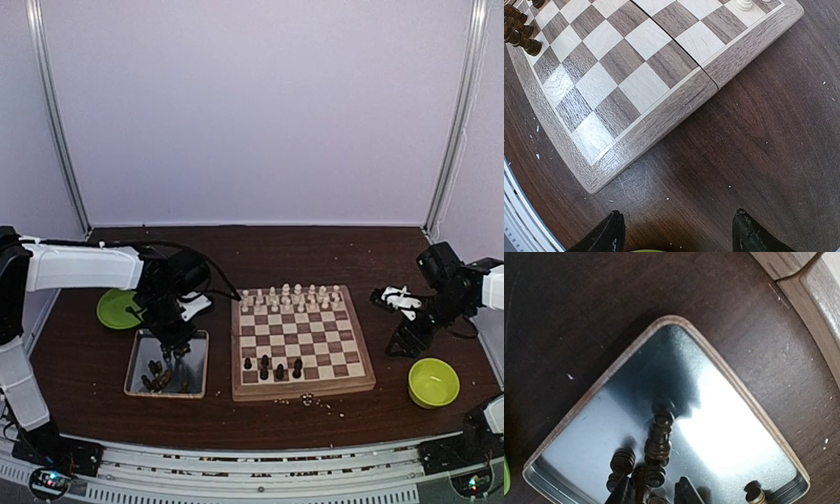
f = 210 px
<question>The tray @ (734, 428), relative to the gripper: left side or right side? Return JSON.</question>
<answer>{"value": "right"}</answer>
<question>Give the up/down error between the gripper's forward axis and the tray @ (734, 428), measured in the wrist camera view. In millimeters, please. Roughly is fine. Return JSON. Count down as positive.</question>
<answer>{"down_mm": -8}</answer>
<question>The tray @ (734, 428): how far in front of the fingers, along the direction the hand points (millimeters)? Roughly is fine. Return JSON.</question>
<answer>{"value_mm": 35}</answer>
